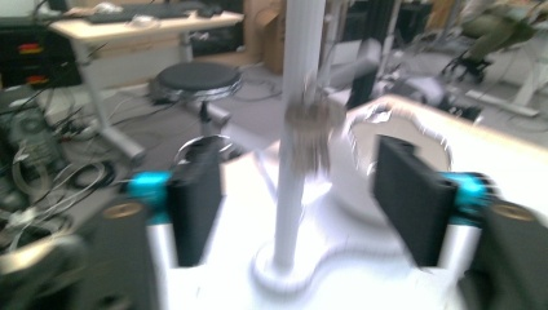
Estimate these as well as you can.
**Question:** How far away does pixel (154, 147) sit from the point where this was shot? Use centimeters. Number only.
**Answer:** 152.9

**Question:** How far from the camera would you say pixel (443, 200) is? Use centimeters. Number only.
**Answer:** 7.0

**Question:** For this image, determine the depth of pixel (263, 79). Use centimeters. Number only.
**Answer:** 256.1

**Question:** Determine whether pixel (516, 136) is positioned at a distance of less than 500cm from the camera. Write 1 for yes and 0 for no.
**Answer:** 1

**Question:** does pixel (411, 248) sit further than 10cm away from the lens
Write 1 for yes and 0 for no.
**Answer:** 0

